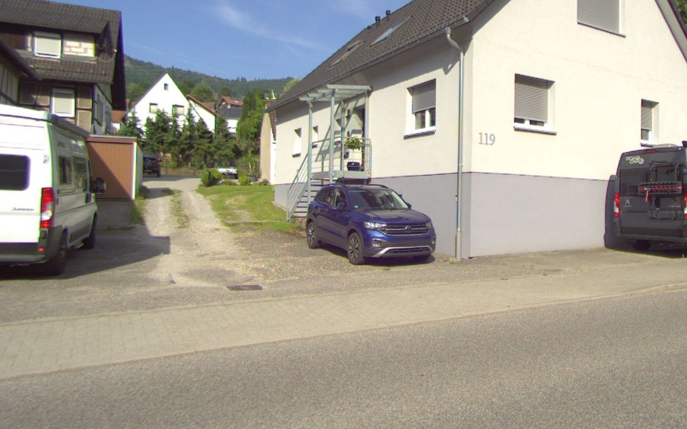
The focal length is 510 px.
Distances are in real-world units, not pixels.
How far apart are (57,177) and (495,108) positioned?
8.67m

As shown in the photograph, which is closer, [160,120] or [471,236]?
[471,236]

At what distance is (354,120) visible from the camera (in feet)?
53.4

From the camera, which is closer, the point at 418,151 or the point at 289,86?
the point at 418,151

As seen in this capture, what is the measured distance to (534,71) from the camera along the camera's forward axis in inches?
459

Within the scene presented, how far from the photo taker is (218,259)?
438 inches

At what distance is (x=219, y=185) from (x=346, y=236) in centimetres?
1896

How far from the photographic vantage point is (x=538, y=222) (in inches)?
468

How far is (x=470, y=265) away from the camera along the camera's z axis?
9284 mm

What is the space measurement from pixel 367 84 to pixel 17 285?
9858 millimetres

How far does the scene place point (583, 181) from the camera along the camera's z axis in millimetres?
12608

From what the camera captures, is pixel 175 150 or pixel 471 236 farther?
pixel 175 150

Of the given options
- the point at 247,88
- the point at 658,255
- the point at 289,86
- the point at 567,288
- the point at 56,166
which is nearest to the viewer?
the point at 567,288

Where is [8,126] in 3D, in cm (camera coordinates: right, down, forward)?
(-498, -128, 824)

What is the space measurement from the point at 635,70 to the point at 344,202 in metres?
9.28

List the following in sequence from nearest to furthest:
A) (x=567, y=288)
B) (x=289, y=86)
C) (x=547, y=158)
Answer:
(x=567, y=288)
(x=547, y=158)
(x=289, y=86)

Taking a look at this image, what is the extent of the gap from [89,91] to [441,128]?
2240 centimetres

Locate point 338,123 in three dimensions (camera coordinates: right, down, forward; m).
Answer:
(-0.14, -2.86, 16.64)

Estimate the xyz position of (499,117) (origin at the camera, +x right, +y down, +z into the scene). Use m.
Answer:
(3.56, -2.13, 11.24)

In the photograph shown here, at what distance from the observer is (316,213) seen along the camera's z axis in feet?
39.5

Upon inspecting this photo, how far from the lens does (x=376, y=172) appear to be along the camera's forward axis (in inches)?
570

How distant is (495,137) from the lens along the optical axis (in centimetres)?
1120

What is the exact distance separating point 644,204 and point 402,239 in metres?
6.07
